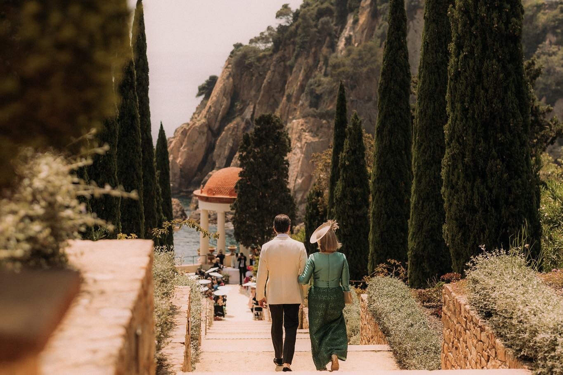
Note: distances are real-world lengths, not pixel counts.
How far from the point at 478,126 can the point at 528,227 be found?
183 cm

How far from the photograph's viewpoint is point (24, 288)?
86.7 inches

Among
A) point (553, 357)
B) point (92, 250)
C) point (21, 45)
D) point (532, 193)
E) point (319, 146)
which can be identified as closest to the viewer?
point (21, 45)

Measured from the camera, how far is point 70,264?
2.74m

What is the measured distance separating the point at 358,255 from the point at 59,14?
680 inches

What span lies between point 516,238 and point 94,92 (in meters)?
7.49

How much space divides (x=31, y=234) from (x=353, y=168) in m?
17.0

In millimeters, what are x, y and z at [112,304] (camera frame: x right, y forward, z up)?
(-793, 2492, -549)

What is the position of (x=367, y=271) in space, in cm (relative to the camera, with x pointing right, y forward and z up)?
(298, 1834, -291)

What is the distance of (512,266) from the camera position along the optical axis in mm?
5766

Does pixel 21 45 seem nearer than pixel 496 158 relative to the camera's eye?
Yes

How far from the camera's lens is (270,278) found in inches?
231

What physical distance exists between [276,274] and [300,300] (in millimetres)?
393

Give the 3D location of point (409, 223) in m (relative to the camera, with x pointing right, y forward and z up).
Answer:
(3.09, 12.86, -0.87)

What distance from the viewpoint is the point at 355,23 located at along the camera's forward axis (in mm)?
55406

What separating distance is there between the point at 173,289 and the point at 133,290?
318cm

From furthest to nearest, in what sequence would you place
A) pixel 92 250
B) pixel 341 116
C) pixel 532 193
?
pixel 341 116, pixel 532 193, pixel 92 250

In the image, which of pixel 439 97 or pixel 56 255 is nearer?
pixel 56 255

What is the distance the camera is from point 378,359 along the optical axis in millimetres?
7234

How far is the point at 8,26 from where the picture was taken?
8.23ft

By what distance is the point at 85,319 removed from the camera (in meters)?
2.37

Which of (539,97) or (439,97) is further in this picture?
(539,97)

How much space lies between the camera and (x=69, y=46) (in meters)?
2.57
